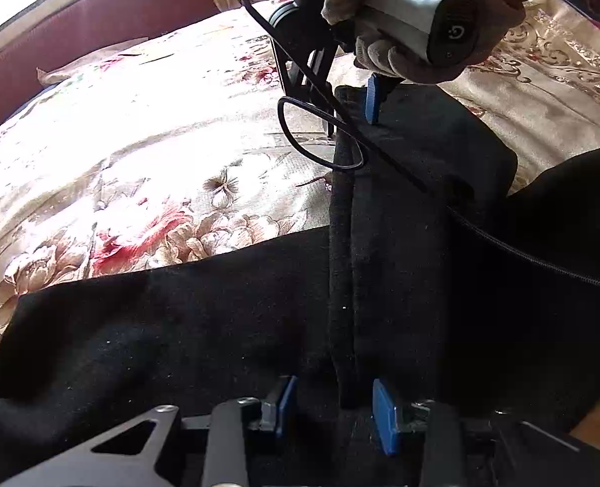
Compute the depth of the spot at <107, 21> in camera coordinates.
138.8 centimetres
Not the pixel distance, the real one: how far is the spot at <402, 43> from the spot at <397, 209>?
9.0 centimetres
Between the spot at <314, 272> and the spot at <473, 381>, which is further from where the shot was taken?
The spot at <314, 272>
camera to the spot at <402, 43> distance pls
17.0 centimetres
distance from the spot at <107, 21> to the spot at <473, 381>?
198.5 centimetres
